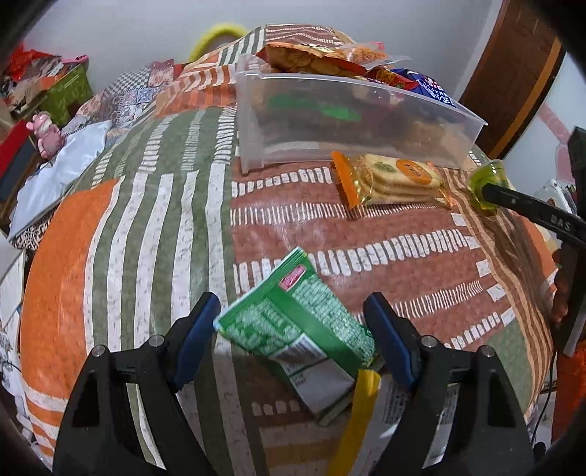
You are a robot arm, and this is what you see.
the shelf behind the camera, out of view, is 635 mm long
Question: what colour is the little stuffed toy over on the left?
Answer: pink

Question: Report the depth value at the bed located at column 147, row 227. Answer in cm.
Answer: about 13.1 centimeters

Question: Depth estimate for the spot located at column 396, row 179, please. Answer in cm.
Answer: about 14.2 centimeters

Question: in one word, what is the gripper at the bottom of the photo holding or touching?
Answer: packet

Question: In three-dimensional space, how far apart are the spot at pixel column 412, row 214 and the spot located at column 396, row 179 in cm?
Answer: about 3.2 centimeters

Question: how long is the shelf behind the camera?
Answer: the shelf is 635 mm long.

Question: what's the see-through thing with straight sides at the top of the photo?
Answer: a clear plastic bin

